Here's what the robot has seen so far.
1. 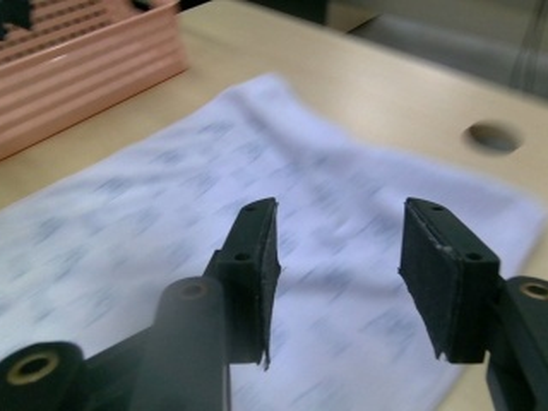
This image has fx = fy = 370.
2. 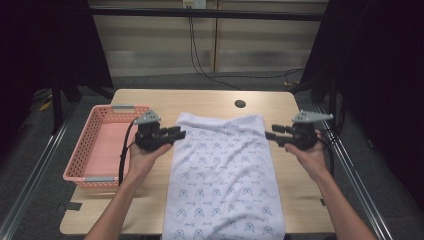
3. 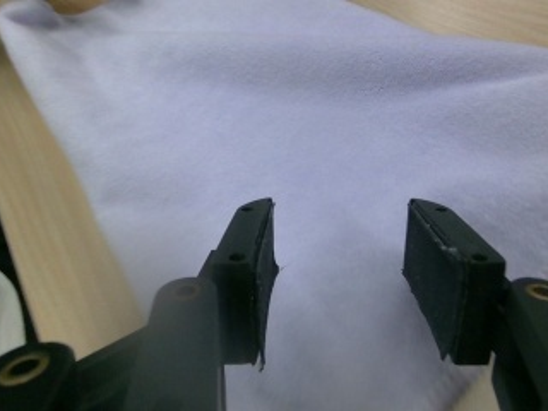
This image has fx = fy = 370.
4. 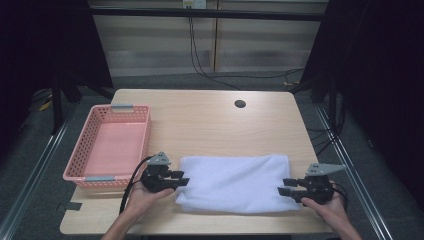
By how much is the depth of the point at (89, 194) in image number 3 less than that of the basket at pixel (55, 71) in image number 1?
18.8 centimetres

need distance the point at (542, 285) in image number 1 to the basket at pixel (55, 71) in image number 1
approximately 45.7 centimetres

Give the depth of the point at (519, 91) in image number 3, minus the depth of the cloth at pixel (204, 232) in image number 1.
-14.2 centimetres

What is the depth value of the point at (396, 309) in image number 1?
approximately 23.6 centimetres

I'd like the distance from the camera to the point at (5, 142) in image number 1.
approximately 40.2 centimetres

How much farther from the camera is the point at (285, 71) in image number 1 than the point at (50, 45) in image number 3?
17.4 centimetres

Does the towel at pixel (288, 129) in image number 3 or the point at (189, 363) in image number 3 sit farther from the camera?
the towel at pixel (288, 129) in image number 3

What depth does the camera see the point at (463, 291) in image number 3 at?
approximately 6.9 centimetres

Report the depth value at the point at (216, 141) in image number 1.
approximately 38.3 centimetres

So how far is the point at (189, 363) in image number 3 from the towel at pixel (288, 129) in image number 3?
approximately 15.8 centimetres

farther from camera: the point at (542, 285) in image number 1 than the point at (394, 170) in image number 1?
no

